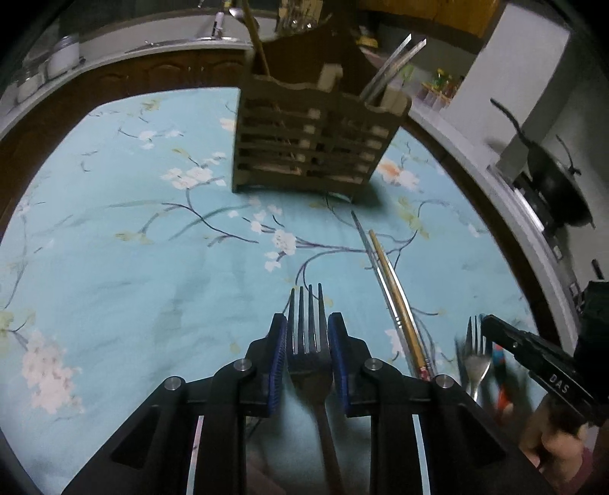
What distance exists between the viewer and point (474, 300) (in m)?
0.251

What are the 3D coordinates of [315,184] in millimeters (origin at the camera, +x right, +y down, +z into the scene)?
(9, -87, 253)

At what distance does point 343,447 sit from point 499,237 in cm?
52.4

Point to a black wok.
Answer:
(552, 179)

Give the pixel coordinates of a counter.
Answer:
(506, 190)

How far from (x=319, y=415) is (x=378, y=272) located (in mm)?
144

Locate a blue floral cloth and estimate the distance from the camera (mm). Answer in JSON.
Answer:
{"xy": [133, 248], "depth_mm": 167}

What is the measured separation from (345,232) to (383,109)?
0.132m

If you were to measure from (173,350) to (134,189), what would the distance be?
181 mm

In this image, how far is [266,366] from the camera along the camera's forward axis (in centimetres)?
8.2

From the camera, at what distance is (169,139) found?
10.13 inches

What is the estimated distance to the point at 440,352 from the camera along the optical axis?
19.7 centimetres

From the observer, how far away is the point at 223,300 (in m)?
0.170

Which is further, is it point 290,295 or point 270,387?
point 290,295

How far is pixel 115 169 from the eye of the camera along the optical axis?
8.07 inches

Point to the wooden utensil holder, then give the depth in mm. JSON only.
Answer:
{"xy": [312, 152], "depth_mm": 217}

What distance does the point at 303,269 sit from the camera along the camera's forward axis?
20.6cm

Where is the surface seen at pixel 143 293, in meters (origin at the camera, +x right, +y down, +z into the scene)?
(-0.127, 0.023, 0.151)

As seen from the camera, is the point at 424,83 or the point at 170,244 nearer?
the point at 170,244

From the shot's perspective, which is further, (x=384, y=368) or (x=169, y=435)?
(x=384, y=368)

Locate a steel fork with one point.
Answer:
[310, 363]

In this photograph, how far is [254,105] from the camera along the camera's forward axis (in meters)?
0.167
